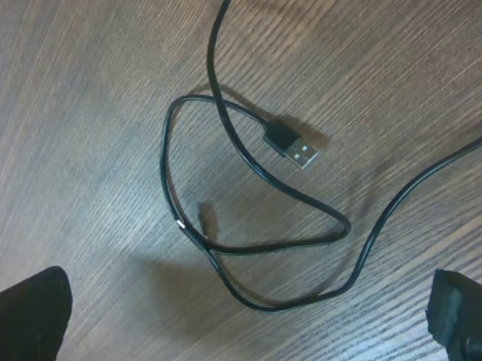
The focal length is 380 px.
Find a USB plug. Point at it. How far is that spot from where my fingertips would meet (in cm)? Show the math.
Where the fingertips would meet: at (254, 288), depth ≈ 9.5 cm
USB plug: at (284, 138), depth ≈ 20.1 cm
Forward = object depth - fingertip depth = 20.1 - 9.5 = 10.6 cm
Right of the fingertips ≈ 1.5 cm
Down from the fingertips ≈ -4.0 cm
Straight-line distance = √(forward² + right² + down²) = √(10.6² + 1.5² + (-4.0)²) = 11.4 cm
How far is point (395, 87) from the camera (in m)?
0.181
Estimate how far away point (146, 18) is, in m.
0.231
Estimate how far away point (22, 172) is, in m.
0.323
